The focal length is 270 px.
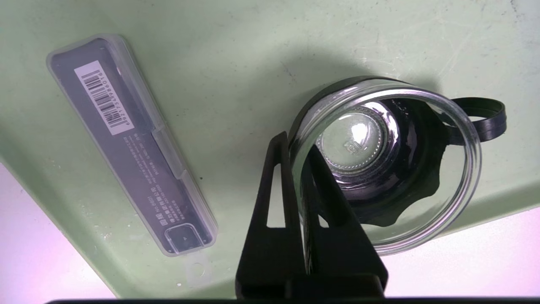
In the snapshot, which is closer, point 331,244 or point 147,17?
point 331,244

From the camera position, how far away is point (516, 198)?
0.169 metres

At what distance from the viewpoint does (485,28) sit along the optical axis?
0.439ft

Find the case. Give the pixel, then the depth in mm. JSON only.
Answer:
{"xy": [130, 143], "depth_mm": 138}

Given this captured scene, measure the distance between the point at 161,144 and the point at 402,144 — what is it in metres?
0.117

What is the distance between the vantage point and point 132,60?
0.132 m

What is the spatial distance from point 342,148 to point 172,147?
0.089 meters

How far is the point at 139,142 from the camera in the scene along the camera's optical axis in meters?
0.138

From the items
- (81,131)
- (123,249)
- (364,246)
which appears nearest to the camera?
(364,246)

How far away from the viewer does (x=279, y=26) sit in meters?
0.132

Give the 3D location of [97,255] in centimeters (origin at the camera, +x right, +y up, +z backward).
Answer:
(-11.6, -6.9, -18.1)

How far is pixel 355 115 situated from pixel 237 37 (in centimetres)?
6.9

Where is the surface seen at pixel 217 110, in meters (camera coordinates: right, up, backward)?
(-0.028, 0.023, -0.147)

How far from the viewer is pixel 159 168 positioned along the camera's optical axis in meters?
0.143

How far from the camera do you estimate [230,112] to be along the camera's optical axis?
0.148 metres

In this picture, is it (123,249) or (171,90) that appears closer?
(171,90)

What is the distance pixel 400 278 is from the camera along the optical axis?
19.7 centimetres

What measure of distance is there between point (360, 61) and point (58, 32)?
0.151 metres

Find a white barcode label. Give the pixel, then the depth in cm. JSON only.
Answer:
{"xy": [103, 98], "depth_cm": 12.9}
